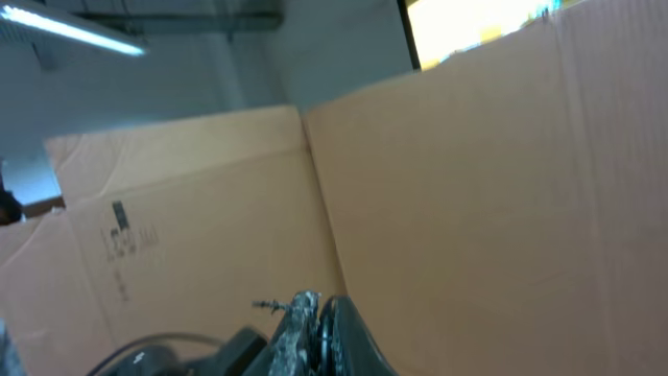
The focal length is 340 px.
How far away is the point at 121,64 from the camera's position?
407.1 centimetres

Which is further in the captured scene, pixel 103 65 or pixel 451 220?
pixel 103 65

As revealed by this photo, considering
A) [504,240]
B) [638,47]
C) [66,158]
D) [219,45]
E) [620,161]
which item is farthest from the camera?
[219,45]

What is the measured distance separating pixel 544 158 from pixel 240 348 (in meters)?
0.513

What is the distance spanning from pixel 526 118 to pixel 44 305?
3.325ft

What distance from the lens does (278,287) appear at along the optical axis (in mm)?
1021

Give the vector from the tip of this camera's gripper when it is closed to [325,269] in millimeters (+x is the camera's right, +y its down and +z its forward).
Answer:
(-20, 240, 1017)

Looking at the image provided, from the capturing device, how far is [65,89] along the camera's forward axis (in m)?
3.751

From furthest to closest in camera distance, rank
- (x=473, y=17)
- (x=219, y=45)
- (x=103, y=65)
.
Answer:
(x=219, y=45)
(x=103, y=65)
(x=473, y=17)

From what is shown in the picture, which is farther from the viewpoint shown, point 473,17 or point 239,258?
point 473,17

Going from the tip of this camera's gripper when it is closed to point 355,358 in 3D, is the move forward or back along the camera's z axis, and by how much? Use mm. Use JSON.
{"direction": "back", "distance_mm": 35}

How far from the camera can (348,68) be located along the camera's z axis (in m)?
4.011

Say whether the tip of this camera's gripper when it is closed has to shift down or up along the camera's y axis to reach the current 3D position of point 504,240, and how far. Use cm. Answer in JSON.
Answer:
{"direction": "down", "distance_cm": 6.6}

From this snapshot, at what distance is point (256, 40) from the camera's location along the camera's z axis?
16.787 ft

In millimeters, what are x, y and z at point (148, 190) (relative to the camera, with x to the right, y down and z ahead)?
(-464, 11, 858)

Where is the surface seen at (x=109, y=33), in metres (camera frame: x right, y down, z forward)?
(-2.578, -1.766, 3.893)

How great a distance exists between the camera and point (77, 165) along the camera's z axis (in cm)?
77.7

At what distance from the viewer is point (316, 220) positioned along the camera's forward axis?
111.4 centimetres

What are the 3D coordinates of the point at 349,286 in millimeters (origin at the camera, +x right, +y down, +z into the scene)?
(58, 322, 1087)

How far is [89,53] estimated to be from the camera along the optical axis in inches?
153.63

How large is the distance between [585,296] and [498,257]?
0.142m

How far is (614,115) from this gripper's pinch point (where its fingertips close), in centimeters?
53.4

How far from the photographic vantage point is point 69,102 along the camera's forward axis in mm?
3758

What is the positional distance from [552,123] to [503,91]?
0.299 ft

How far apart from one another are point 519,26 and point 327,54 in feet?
13.081

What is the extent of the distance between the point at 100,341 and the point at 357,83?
3639 millimetres
